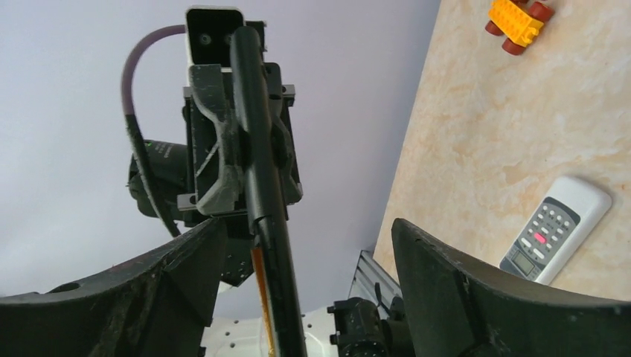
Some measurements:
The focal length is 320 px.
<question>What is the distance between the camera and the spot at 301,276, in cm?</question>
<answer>78.4 cm.</answer>
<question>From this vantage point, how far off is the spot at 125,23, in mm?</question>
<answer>634 mm.</answer>
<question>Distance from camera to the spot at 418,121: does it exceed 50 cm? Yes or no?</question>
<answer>Yes.</answer>
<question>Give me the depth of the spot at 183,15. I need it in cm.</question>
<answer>65.2 cm.</answer>
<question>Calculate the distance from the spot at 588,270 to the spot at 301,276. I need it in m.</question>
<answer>0.584 m.</answer>
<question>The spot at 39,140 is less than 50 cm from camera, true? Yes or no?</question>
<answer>No.</answer>
